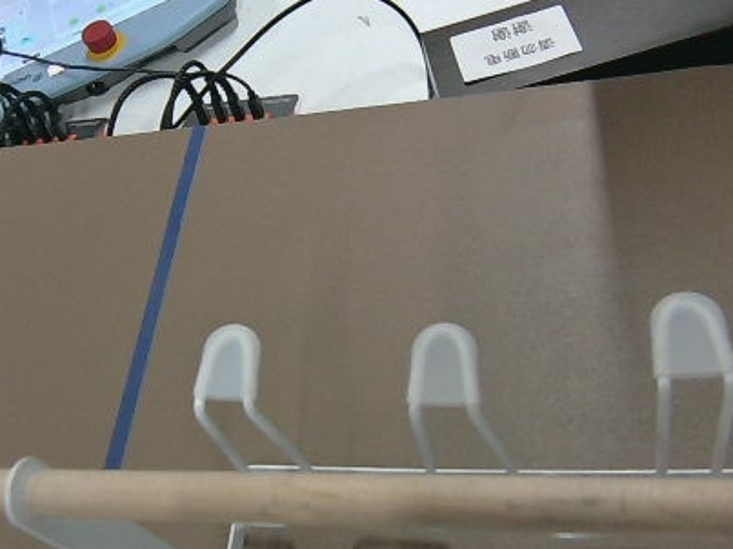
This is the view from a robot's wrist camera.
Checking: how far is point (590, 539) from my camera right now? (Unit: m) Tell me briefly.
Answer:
The camera sees point (590, 539) at a depth of 0.357 meters.
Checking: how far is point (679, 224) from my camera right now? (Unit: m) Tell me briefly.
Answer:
The camera sees point (679, 224) at a depth of 0.433 meters.
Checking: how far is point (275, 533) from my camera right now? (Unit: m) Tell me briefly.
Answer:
The camera sees point (275, 533) at a depth of 0.387 meters.
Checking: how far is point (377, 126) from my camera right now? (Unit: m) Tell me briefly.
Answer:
The camera sees point (377, 126) at a depth of 0.519 meters.
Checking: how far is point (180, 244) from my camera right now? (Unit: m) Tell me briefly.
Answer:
The camera sees point (180, 244) at a depth of 0.504 meters.
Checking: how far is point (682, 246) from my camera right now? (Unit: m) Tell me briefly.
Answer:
The camera sees point (682, 246) at a depth of 0.426 meters.
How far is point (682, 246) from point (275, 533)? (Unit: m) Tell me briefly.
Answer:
Straight-line distance, point (682, 246) to point (275, 533): 0.244 meters.
